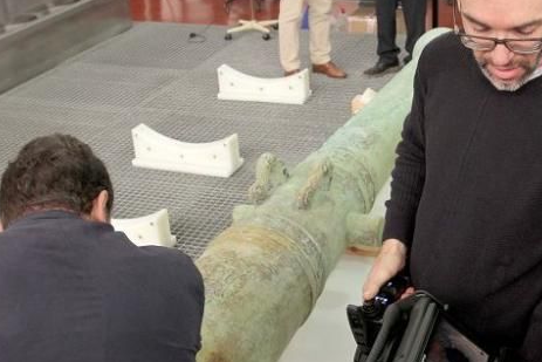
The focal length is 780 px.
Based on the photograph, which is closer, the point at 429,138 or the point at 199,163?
the point at 429,138

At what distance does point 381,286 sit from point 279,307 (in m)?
0.53

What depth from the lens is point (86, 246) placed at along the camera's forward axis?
4.48 ft

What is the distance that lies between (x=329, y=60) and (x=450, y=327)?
449 centimetres

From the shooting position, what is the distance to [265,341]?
2.07m

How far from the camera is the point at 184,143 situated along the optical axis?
4.28m

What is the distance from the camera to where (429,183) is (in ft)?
5.21

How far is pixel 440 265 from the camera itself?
156 cm

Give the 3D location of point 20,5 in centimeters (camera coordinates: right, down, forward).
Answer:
(-177, -126, 589)

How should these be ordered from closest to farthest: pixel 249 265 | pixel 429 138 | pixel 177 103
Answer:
pixel 429 138, pixel 249 265, pixel 177 103

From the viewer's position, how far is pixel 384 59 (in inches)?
224

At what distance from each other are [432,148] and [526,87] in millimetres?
240

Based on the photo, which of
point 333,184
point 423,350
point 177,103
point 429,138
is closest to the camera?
point 423,350

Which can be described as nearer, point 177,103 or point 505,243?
point 505,243

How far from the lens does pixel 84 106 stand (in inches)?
210

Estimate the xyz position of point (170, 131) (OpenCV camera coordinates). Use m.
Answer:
(-0.59, -0.29, 4.77)

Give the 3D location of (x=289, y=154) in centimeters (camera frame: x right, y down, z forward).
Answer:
(11, -15, 436)

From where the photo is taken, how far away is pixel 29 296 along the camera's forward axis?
1.28 metres

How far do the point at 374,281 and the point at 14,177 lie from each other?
2.47 ft

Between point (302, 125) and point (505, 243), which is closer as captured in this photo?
point (505, 243)

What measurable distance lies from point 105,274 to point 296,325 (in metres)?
1.00

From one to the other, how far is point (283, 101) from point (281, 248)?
292 centimetres

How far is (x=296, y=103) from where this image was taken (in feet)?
16.7
